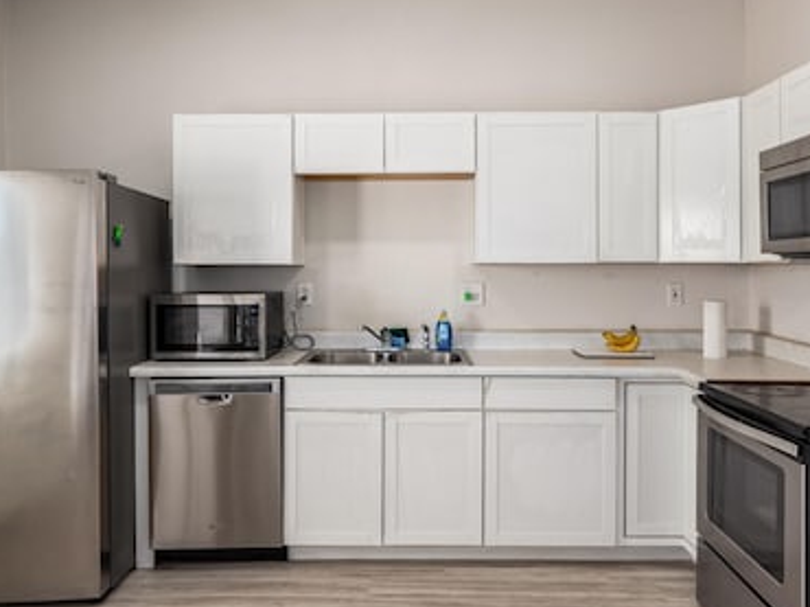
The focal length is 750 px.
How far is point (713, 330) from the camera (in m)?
3.57
